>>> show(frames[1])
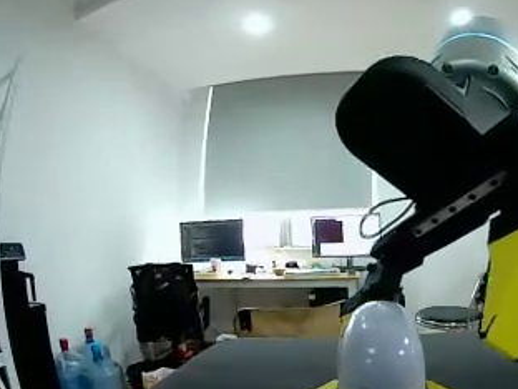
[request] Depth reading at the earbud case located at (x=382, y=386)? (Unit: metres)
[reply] 0.08 meters
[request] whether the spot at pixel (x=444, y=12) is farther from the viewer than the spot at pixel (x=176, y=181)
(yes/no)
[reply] no
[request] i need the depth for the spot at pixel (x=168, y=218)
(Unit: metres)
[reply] 3.20 meters
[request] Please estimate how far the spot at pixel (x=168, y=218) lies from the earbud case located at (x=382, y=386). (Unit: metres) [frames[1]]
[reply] 3.25 meters
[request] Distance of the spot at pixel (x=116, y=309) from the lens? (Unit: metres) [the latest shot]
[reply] 2.42 meters
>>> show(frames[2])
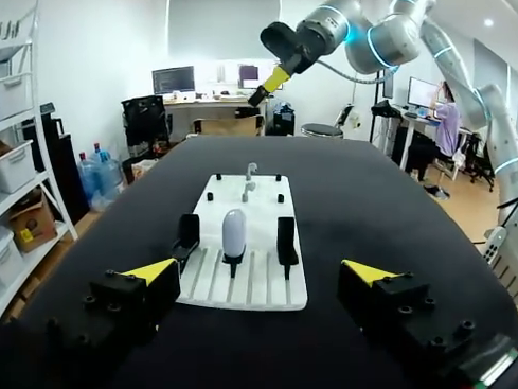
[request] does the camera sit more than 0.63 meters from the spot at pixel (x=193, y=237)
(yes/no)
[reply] no
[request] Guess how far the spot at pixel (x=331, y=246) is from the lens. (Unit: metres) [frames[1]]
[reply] 2.65 meters
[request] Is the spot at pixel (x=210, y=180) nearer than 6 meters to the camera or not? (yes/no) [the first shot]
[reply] yes
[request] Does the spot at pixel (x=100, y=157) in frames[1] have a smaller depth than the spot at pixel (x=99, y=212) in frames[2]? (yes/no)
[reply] no
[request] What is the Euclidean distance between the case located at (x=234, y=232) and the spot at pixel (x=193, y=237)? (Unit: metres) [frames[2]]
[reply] 0.06 meters
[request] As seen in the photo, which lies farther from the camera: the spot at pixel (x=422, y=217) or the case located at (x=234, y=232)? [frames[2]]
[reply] the spot at pixel (x=422, y=217)
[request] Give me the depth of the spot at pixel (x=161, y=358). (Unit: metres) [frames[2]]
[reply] 0.15 meters
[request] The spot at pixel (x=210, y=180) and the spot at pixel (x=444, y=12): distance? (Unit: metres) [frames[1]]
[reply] 2.38 meters
